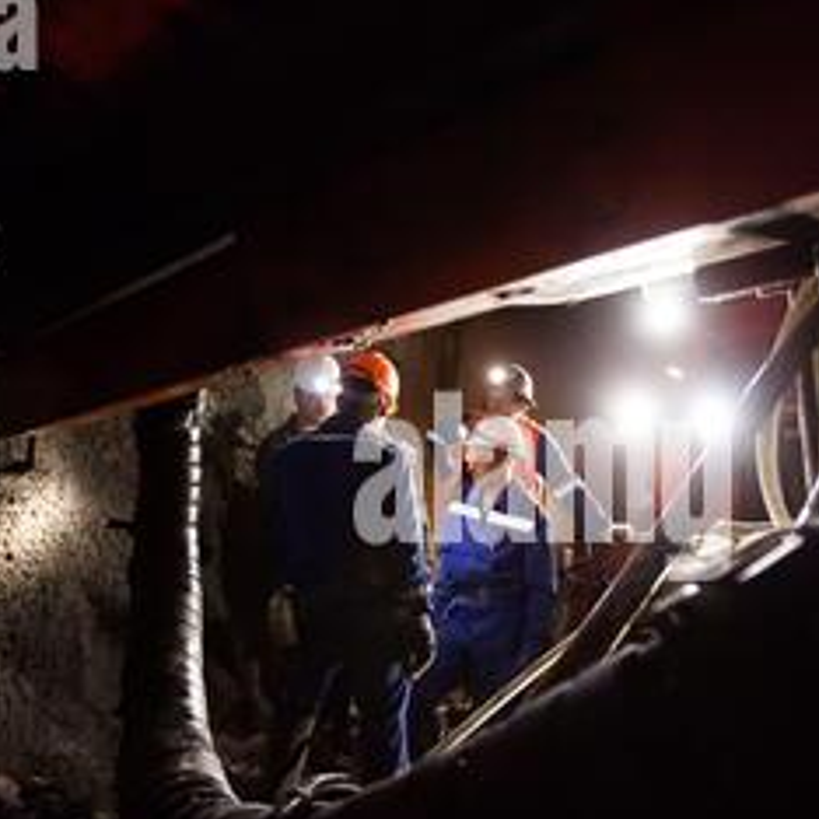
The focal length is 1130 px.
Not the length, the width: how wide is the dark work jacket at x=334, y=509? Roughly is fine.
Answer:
0.6 m.
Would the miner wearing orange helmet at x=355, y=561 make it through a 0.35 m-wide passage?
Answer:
No.
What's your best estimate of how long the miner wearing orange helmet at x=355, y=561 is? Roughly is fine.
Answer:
1.6 m.
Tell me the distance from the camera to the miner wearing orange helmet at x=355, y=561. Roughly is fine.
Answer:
4.3 m.
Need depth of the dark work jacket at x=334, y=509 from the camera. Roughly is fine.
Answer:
4.2 m.
